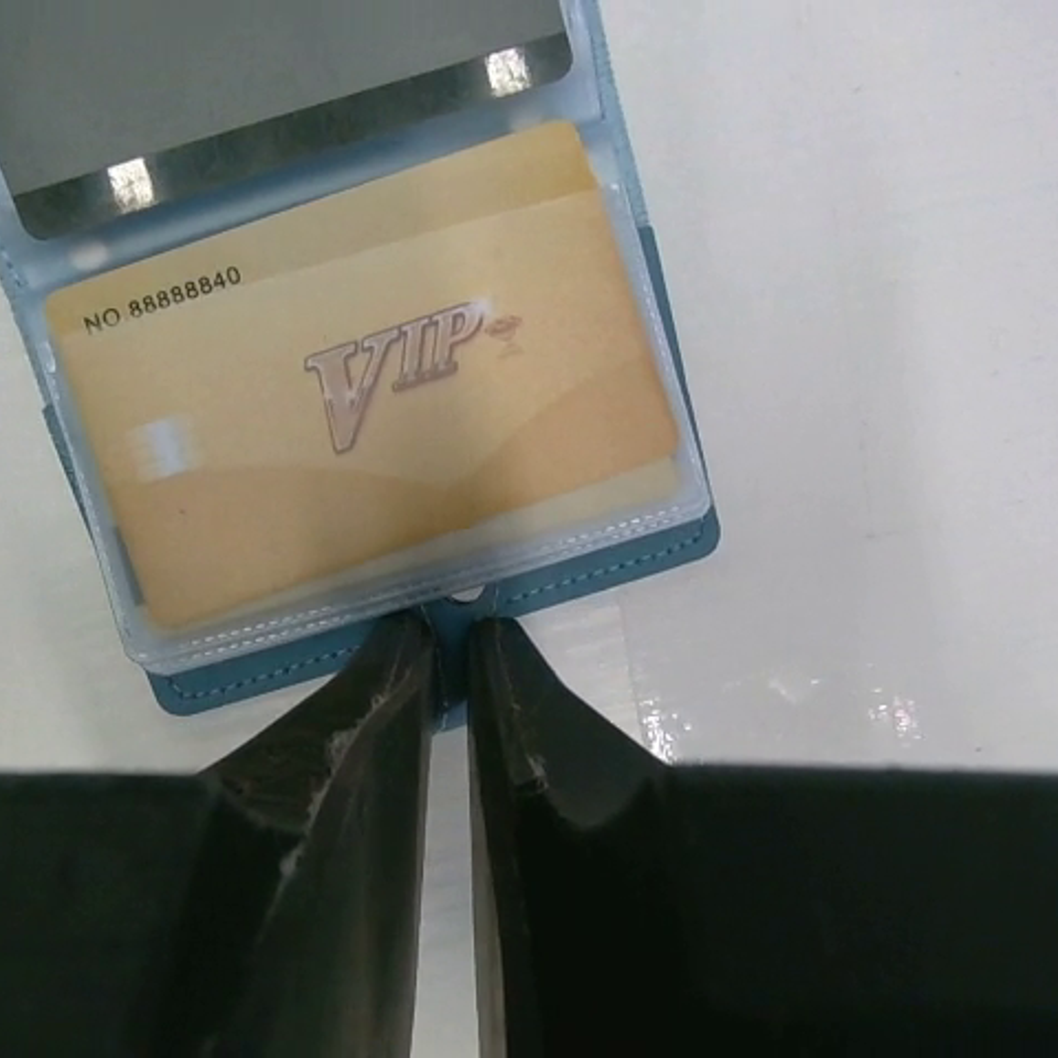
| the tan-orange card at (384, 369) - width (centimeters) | 5 |
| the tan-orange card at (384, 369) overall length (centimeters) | 8 |
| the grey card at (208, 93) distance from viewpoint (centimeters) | 12 |
